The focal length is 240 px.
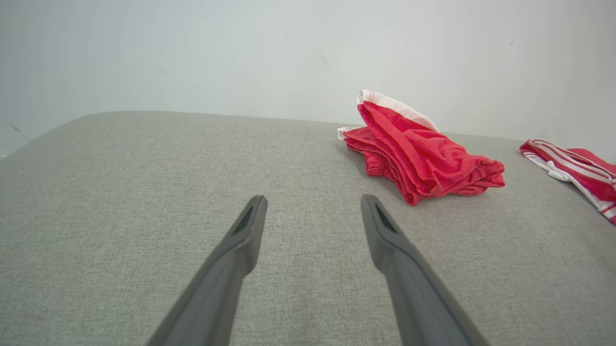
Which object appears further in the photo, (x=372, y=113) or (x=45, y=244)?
(x=372, y=113)

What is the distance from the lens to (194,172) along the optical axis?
0.840ft

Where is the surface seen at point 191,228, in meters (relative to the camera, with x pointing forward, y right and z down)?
(0.197, -0.096, 0.052)

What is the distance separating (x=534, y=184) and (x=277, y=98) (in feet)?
1.890

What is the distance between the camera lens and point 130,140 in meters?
0.309

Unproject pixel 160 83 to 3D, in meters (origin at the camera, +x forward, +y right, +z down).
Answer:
(0.620, -0.388, -0.220)

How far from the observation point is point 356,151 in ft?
1.048

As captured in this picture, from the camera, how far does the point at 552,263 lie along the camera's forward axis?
0.205 m

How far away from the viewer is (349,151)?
12.93 inches

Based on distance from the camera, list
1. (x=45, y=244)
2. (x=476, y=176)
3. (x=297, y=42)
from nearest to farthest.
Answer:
(x=45, y=244)
(x=476, y=176)
(x=297, y=42)

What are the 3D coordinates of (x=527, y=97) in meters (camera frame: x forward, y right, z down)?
(0.748, 0.733, -0.228)

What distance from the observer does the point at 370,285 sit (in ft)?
0.576

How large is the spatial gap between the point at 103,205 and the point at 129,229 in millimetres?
43

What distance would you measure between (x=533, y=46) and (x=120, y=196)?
103.4 cm

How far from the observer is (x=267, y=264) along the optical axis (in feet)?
0.589

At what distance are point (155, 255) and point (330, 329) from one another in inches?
5.44

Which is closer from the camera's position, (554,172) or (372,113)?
(372,113)

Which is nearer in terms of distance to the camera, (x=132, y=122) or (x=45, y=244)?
(x=45, y=244)

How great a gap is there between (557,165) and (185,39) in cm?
79.0

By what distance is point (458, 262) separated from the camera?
20.1cm

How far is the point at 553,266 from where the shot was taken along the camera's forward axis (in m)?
0.202

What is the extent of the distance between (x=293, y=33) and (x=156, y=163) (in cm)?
48.1

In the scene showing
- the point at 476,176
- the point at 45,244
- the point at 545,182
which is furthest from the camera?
the point at 545,182
